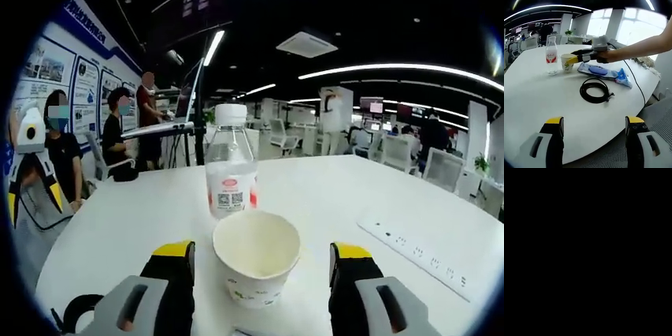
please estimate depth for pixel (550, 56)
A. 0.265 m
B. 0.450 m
A
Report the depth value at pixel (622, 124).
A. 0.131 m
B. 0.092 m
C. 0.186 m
C
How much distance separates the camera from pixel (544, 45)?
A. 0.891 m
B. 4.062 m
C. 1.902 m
C
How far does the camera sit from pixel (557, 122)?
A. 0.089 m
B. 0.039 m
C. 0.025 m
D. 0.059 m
A
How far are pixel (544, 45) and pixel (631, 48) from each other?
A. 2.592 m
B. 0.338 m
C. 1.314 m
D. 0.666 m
A
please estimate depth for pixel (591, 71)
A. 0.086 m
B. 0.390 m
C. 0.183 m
B
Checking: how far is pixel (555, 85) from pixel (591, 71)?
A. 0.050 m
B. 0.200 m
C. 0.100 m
B
